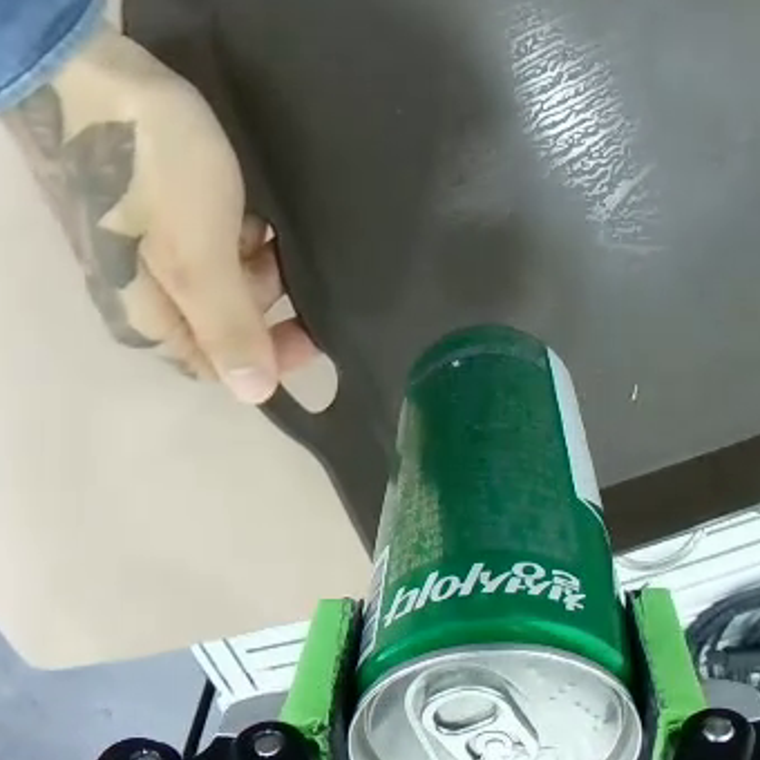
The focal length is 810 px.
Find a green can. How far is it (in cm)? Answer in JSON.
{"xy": [504, 542], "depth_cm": 13.1}
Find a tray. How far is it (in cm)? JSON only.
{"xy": [665, 137], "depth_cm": 27.1}
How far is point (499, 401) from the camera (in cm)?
17.6
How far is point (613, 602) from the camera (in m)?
0.126
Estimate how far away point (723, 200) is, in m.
0.279
